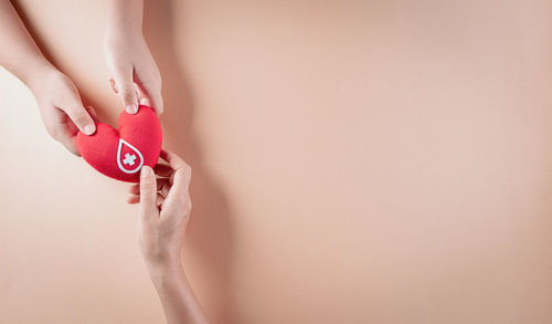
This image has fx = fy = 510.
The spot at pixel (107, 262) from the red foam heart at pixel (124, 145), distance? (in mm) 221
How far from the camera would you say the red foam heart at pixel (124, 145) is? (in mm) 620
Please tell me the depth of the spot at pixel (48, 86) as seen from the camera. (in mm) 671
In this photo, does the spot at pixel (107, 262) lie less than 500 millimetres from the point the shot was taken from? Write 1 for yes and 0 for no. 0
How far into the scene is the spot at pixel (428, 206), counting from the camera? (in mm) 712
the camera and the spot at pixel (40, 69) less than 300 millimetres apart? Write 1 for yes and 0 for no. 0
